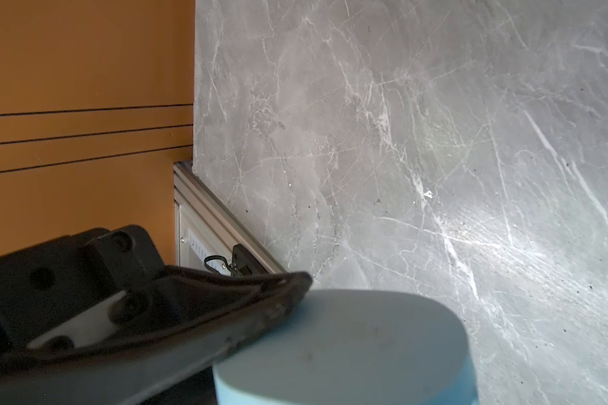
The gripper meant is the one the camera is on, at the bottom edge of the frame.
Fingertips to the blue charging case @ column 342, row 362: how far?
34 mm

